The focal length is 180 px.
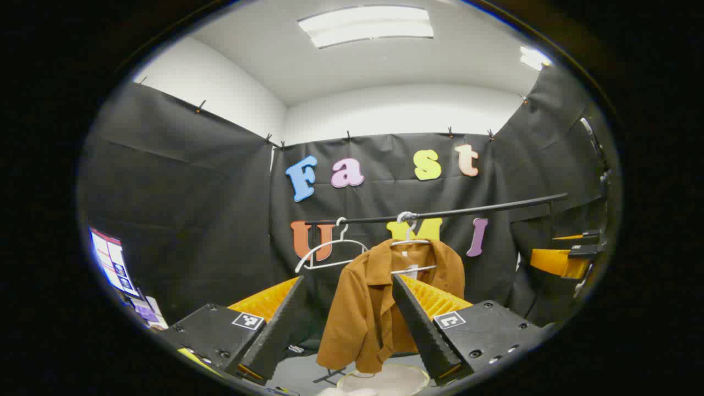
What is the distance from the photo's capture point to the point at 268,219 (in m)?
1.069

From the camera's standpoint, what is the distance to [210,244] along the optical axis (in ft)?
2.151

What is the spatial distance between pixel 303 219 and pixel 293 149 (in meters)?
0.602

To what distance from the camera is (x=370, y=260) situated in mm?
409

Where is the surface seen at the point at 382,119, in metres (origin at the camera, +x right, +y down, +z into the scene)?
(0.260, -0.913, 1.559)

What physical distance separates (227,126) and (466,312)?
1.306 meters

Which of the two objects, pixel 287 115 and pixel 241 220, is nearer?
pixel 241 220

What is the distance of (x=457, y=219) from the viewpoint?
90.0cm

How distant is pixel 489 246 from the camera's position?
815mm

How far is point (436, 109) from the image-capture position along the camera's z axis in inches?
55.87

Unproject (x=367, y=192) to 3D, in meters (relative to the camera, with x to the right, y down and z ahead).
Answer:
(0.066, -0.060, 1.041)

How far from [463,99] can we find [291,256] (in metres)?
2.324

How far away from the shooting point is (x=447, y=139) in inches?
39.61

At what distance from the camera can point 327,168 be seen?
112.4 cm

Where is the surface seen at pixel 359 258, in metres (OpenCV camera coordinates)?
(0.010, 0.159, 0.418)

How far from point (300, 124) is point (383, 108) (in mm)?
989

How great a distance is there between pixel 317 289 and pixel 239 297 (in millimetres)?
488

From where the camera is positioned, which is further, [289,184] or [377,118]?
[377,118]

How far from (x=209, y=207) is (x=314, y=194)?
648 mm

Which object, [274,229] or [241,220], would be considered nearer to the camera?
[241,220]

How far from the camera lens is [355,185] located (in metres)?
1.060

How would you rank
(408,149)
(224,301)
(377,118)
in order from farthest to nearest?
(377,118) → (408,149) → (224,301)

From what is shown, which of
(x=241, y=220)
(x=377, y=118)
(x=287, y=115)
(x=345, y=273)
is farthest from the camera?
(x=287, y=115)
